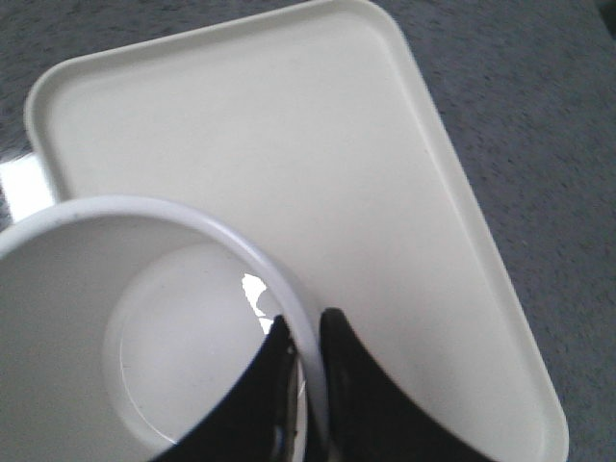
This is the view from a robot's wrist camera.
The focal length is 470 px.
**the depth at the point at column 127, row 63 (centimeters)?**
Approx. 26 centimeters.

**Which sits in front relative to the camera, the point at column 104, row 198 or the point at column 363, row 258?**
The point at column 104, row 198.

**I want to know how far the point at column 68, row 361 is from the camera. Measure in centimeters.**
Approx. 15 centimeters.

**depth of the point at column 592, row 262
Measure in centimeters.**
Approx. 31 centimeters.

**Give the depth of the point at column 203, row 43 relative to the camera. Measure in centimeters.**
Approx. 28 centimeters.

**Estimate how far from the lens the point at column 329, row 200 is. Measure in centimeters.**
Approx. 28 centimeters.

